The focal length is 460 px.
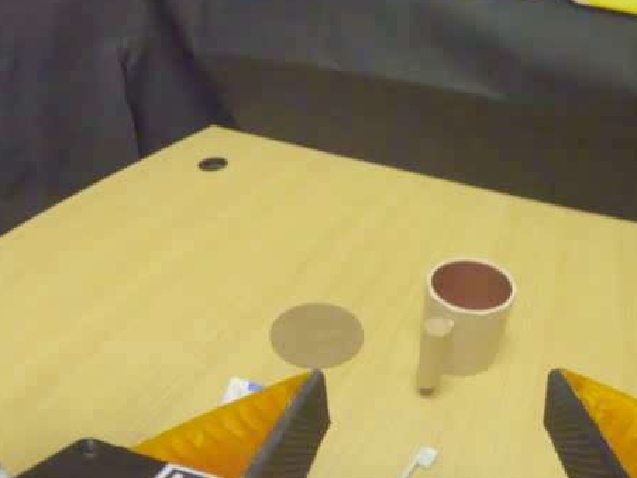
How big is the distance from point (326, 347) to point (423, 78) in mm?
455

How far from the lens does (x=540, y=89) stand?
1.708ft

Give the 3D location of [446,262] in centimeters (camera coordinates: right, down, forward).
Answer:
(10.9, 2.5, 37.7)

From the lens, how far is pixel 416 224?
58.2cm

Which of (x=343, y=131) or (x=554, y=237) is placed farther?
(x=343, y=131)

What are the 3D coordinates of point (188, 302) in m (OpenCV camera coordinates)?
(-0.144, 0.079, 0.471)

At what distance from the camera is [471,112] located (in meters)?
0.599

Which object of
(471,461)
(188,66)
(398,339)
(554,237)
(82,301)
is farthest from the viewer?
(188,66)

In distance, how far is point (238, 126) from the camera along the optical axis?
2.890 ft

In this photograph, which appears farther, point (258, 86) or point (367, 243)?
point (258, 86)

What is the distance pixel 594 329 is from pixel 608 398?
345 mm

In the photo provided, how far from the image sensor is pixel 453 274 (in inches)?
15.22

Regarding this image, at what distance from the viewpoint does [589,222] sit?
1.833 ft

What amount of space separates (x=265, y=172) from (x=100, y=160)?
0.480m

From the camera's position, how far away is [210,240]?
0.568 metres

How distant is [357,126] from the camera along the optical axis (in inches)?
28.53

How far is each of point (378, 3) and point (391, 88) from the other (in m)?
0.153

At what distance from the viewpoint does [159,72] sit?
88.8 cm

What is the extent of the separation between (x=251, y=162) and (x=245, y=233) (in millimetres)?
232

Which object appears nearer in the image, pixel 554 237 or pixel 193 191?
pixel 554 237

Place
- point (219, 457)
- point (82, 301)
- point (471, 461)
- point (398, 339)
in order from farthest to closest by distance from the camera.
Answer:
point (82, 301)
point (398, 339)
point (471, 461)
point (219, 457)

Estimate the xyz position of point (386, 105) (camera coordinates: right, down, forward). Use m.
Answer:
(0.101, -0.237, 0.671)

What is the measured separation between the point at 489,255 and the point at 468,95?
0.268m
